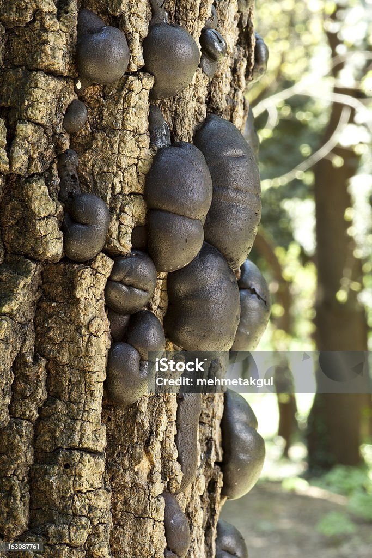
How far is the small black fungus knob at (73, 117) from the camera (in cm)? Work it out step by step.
Endpoints: (74, 99), (74, 133)
Physical span ≈ 2.2 cm
Span in the image = 133 − 99 = 34 px
Focal length ≈ 1280 px
Depth = focal length × physical span ÷ span in the image = 1280 × 2.2 ÷ 34 = 82.8 cm
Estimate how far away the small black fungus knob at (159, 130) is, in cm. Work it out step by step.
Endpoints: (152, 104), (158, 149)
Physical span ≈ 3.1 cm
Span in the image = √((158 − 152)² + (149 − 104)²) = 45 px
Depth = focal length × physical span ÷ span in the image = 1280 × 3.1 ÷ 45 = 88.2 cm
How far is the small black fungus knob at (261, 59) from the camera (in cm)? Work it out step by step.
Endpoints: (259, 35), (255, 80)
Physical span ≈ 3.5 cm
Span in the image = √((259 − 255)² + (80 − 35)²) = 45 px
Depth = focal length × physical span ÷ span in the image = 1280 × 3.5 ÷ 45 = 99.6 cm
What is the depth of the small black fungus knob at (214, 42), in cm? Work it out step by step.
Endpoints: (213, 29), (213, 61)
Physical span ≈ 2.3 cm
Span in the image = 61 − 29 = 32 px
Depth = focal length × physical span ÷ span in the image = 1280 × 2.3 ÷ 32 = 92.0 cm
